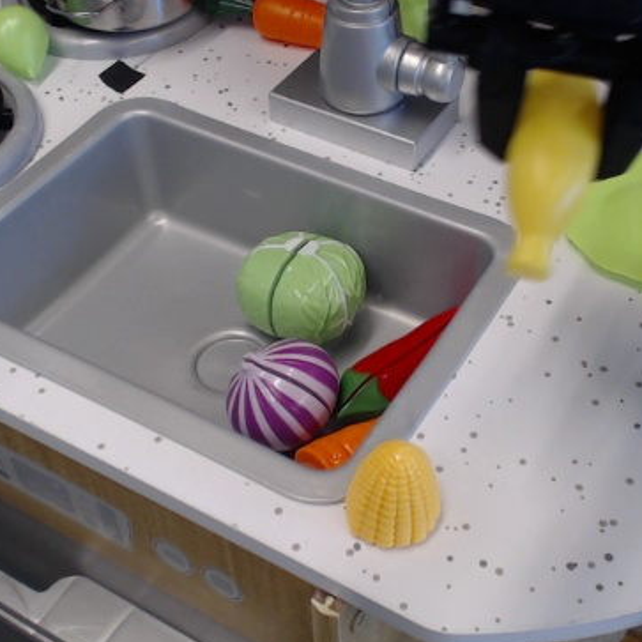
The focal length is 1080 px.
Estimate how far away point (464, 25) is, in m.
0.349
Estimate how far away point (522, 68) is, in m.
0.346
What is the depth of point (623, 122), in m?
0.354
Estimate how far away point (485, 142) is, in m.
0.374
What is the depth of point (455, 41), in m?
0.351
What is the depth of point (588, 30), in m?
0.327
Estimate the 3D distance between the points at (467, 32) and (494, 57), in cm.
1.4
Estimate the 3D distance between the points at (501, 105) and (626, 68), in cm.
4.2
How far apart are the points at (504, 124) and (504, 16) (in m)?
0.038
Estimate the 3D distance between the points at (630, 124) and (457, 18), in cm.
6.7
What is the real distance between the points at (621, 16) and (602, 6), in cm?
0.7
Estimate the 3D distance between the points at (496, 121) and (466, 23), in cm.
3.4
